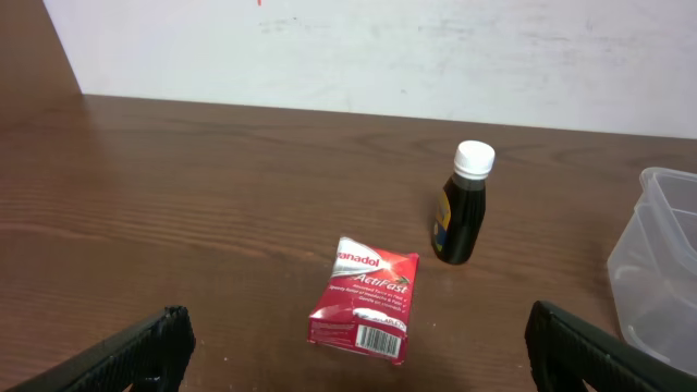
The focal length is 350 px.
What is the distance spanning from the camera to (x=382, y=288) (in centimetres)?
25.6

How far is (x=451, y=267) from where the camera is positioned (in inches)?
12.94

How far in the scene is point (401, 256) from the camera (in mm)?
285

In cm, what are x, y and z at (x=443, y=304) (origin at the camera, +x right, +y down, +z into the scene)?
(7.7, 8.9, 29.4)

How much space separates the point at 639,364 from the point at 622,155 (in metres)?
0.579

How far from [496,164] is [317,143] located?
9.84 inches

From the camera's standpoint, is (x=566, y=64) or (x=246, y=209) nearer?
(x=246, y=209)

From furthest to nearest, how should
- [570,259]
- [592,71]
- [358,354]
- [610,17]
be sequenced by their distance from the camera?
[592,71], [610,17], [570,259], [358,354]

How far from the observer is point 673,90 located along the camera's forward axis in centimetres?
52.0

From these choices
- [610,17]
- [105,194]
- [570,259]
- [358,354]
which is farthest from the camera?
[610,17]

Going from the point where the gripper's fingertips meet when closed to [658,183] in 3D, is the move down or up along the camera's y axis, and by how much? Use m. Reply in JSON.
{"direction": "up", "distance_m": 0.045}

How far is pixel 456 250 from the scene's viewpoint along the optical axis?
0.320 meters

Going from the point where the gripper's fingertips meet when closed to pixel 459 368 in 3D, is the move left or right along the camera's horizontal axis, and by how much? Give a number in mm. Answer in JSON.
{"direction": "right", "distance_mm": 78}

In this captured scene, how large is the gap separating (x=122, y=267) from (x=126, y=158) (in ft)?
0.681

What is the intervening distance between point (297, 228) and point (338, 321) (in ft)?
0.456

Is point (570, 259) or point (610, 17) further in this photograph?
point (610, 17)

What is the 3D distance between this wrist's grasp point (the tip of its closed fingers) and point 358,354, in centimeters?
18.0

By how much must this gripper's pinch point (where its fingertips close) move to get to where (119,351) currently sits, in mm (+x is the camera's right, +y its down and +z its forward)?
(-44, -4, -27)

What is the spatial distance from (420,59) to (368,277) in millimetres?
383

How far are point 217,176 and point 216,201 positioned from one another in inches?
1.98

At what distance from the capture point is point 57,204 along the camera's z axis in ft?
1.252

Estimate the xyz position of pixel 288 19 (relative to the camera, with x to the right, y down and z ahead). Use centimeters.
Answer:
(-9.1, -25.7, 50.8)

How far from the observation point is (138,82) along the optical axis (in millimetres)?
600

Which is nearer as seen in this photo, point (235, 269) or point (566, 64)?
point (235, 269)

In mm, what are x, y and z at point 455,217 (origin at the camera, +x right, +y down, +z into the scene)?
(88, 17, 297)

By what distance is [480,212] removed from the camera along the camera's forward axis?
0.962 ft

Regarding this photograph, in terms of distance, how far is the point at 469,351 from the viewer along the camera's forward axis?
26.1cm
